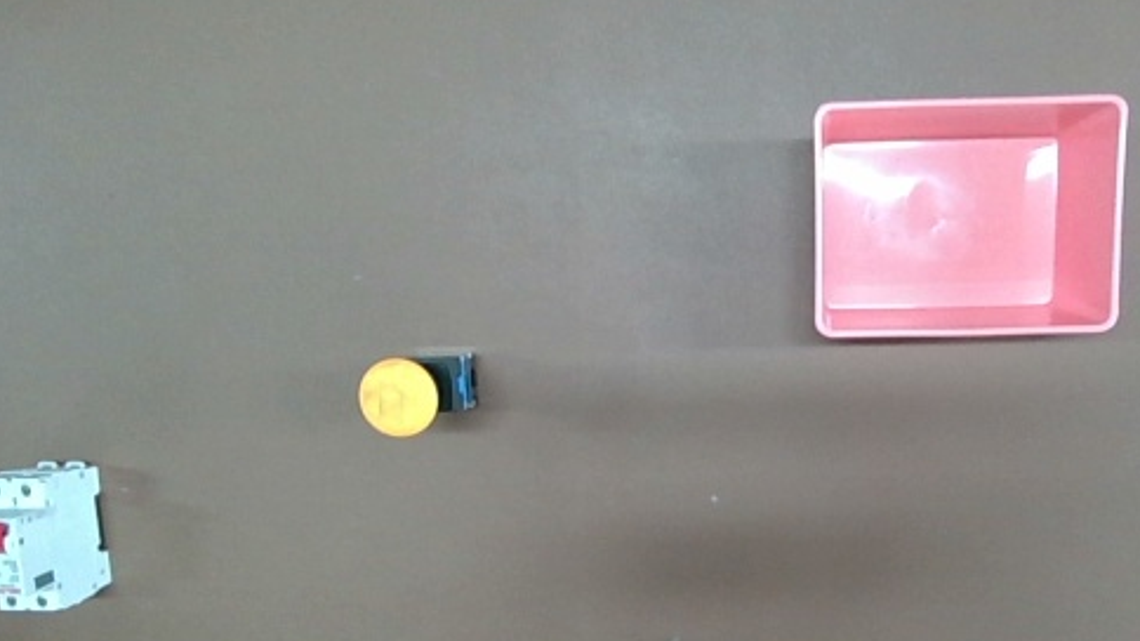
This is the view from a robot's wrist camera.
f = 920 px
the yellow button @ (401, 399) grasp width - 3.8 cm.
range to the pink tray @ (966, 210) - 49.3 cm.
